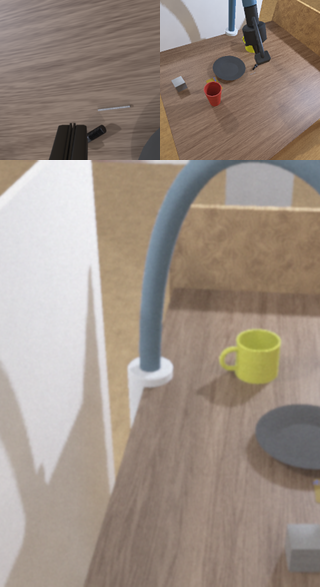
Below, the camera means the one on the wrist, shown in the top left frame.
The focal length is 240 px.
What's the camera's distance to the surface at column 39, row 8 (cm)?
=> The depth is 24.9 centimetres.
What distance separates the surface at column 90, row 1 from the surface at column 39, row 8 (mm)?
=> approx 53 millimetres
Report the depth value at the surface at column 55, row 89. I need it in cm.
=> Approximately 27.2 centimetres.
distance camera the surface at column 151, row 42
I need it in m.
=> About 0.220 metres from the camera.
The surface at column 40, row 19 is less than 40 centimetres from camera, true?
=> yep
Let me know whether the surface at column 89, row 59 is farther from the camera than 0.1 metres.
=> yep
